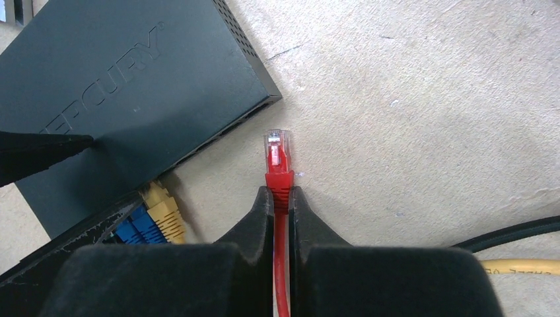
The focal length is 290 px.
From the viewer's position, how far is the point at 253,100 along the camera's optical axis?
123mm

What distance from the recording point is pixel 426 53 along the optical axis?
5.01 inches

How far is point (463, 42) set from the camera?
12.3 cm

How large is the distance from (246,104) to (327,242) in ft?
0.233

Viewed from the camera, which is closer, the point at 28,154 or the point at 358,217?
the point at 28,154

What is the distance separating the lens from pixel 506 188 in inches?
5.12

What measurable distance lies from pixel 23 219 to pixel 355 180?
0.236 m

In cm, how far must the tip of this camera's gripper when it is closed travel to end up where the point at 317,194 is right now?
2.1

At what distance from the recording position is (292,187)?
0.465ft

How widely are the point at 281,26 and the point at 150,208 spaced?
0.385ft

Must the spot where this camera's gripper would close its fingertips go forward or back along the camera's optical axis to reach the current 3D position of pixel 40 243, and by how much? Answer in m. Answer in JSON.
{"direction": "forward", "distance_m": 0.058}

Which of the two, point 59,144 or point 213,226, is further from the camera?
point 213,226

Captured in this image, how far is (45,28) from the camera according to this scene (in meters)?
0.140

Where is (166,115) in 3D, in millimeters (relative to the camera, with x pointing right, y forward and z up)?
(-56, 134, 22)

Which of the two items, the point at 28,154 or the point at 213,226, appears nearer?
the point at 28,154

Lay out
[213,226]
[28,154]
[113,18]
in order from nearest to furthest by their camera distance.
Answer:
[28,154], [113,18], [213,226]

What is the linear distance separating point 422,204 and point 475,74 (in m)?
0.063

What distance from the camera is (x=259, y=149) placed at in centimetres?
15.4

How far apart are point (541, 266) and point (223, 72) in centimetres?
16.4

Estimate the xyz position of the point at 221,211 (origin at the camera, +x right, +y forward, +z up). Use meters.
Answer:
(-0.037, 0.166, -0.028)

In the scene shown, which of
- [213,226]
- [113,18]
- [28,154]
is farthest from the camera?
[213,226]

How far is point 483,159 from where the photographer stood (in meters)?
0.130

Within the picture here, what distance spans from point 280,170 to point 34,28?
0.142 meters

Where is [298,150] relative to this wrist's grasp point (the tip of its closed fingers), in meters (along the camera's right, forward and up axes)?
(0.009, 0.001, 0.032)

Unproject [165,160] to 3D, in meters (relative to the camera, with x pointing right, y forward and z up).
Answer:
(-0.058, 0.139, 0.001)

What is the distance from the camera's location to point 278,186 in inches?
5.55

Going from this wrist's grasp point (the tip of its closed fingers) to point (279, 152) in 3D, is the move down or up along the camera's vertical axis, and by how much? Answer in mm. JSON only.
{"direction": "up", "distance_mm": 31}
